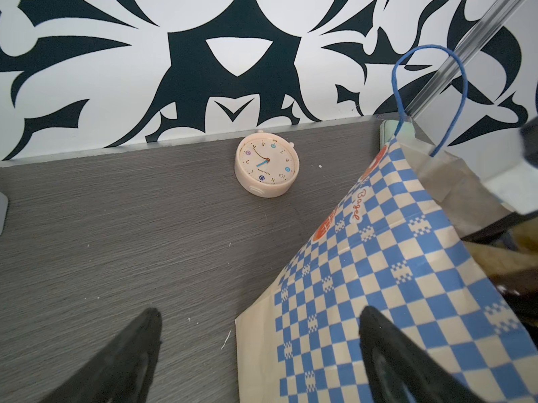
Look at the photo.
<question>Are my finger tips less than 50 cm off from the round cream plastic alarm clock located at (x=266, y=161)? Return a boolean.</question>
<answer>true</answer>
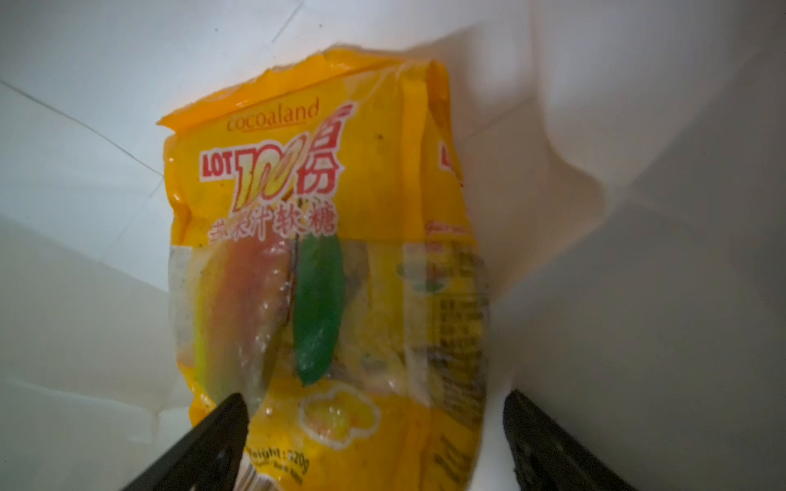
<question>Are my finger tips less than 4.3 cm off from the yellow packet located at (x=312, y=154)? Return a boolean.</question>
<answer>false</answer>
